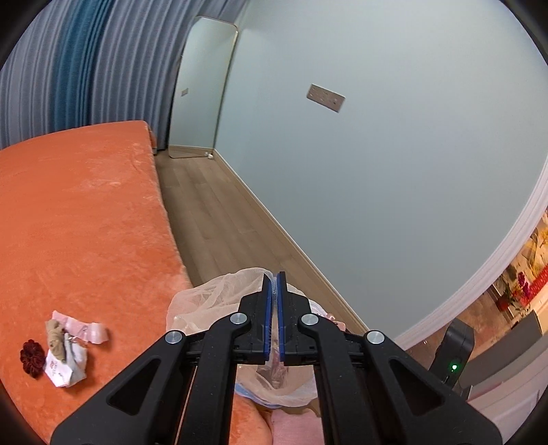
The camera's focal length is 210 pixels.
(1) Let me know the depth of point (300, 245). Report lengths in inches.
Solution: 52.0
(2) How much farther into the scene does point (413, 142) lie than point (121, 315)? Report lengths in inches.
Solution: 14.7
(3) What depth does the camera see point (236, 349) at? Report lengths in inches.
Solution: 2.7
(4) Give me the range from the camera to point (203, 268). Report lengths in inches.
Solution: 41.6
